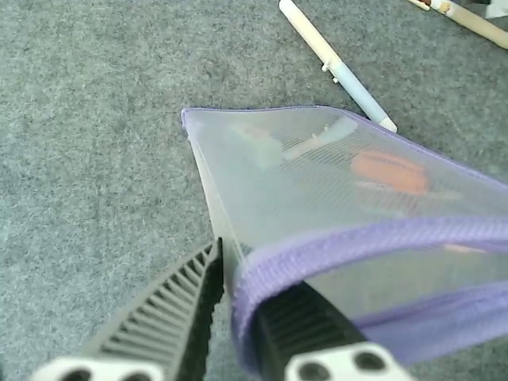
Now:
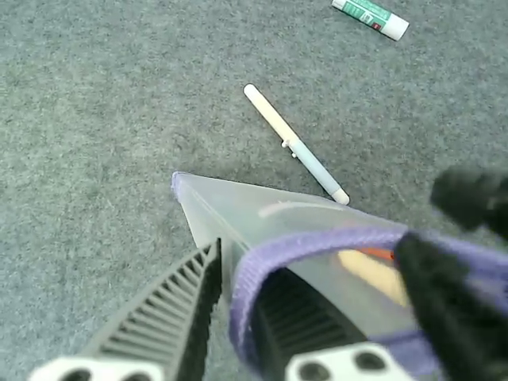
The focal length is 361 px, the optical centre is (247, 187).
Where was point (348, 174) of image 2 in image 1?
[396, 101]
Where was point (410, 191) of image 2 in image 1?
[467, 119]
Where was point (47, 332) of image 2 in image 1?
[86, 266]
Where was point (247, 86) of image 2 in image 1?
[282, 1]
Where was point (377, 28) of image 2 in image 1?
out of view
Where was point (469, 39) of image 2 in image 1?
out of view
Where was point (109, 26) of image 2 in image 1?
out of view
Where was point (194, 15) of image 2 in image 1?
out of view
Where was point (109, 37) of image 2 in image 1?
out of view
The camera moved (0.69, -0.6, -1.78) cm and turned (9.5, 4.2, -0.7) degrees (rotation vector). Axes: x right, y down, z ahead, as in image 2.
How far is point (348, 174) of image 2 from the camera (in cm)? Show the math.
Match in image 1: (396, 101)
Lens distortion: small
Without the rotation = (396, 101) rotated by (-9.5, -4.2, 0.7) degrees = (363, 165)
Parallax in x = 363 - 348 = 15 px
Pixels from centre = 363 - 247 = 116 px
Depth = (focal length · move right - pixels from centre · move ahead) / parallax = (361 · 0.69 - 116 · (-1.78)) / 15 = (249.09 - (-206.48)) / 15 = 455.57 / 15 = 30.4 cm
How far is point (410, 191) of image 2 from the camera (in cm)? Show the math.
Match in image 1: (467, 119)
Lens distortion: small
Without the rotation = (467, 119) rotated by (-9.5, -4.2, 0.7) degrees = (429, 184)
Parallax in x = 429 - 410 = 19 px
Pixels from centre = 429 - 247 = 182 px
Depth = (focal length · move right - pixels from centre · move ahead) / parallax = (361 · 0.69 - 182 · (-1.78)) / 19 = (249.09 - (-323.96)) / 19 = 573.05 / 19 = 30.2 cm
